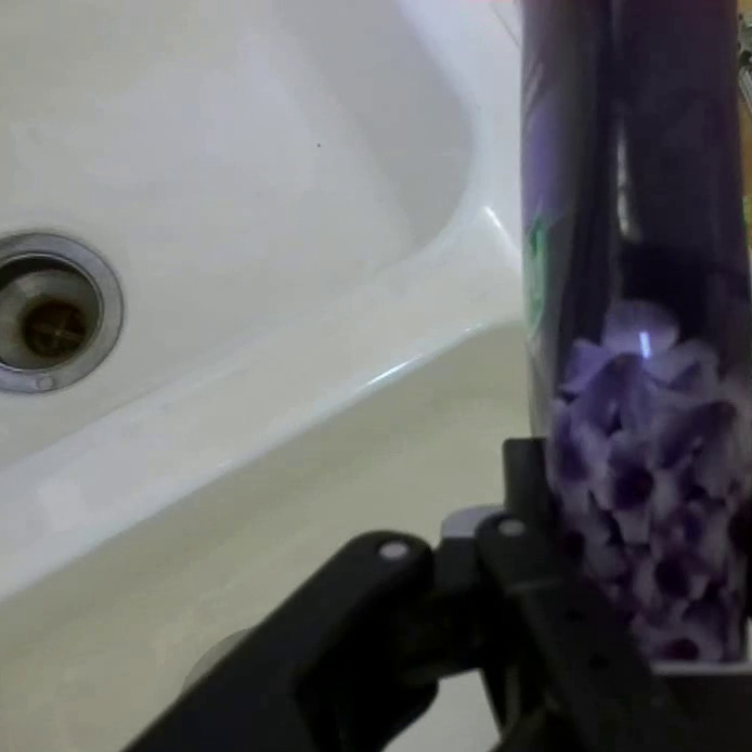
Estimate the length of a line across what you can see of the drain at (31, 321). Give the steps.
True size ~ 11.1 cm
Opposite edges: (31, 233), (31, 392)
Size in pixels = 392 - 233 = 159 px
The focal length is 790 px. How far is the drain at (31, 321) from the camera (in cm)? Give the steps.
Distance = focal length * true size / size in pixels = 790 * 11.1 / 159 = 55.2 cm
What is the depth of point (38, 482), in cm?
37.5
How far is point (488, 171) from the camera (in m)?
0.431
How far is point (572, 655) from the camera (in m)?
0.091
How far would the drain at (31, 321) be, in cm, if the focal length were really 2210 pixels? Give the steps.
Distance = focal length * true size / size in pixels = 2210 * 11.1 / 159 = 154.3 cm
